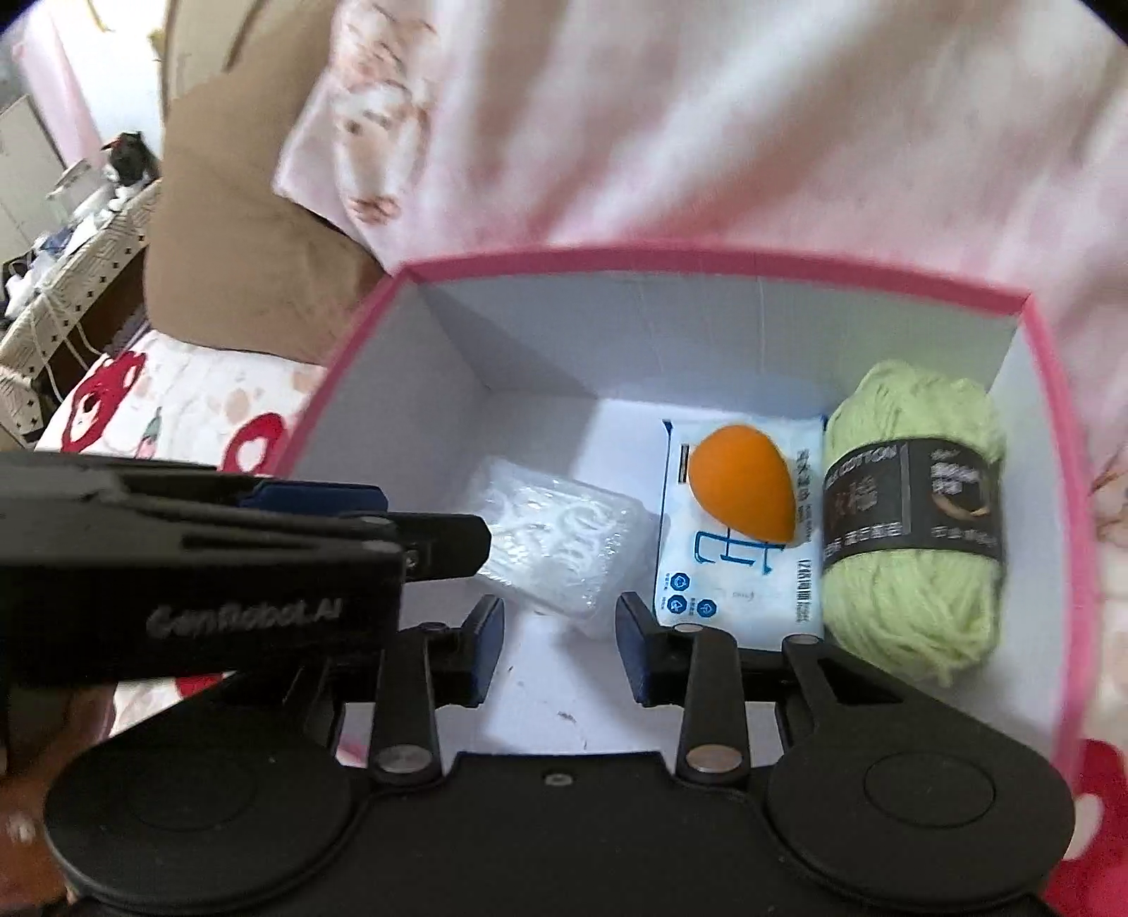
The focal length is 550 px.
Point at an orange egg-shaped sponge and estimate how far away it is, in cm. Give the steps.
Location: (744, 491)
Edges: (741, 424), (741, 533)
Apparent span = 533 - 424 = 109 px
Real span ~ 4.2 cm
Depth = focal length * real span / apparent span = 550 * 4.2 / 109 = 21.2 cm
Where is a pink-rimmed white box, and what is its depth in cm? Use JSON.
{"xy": [706, 258], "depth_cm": 18.0}
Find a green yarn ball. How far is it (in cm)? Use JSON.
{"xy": [914, 523], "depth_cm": 14.6}
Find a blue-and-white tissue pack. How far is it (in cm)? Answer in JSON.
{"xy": [734, 565], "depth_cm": 20.4}
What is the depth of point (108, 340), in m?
0.918
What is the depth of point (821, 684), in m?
0.076
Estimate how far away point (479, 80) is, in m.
0.189
